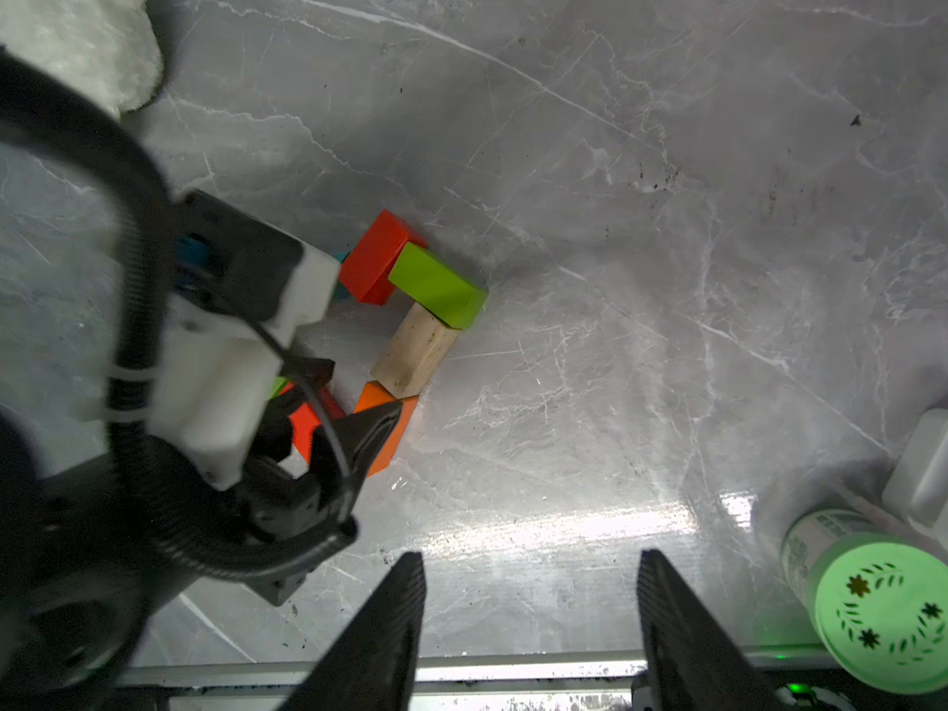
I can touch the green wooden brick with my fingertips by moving two inches to the left, zero inches up and eight inches forward.
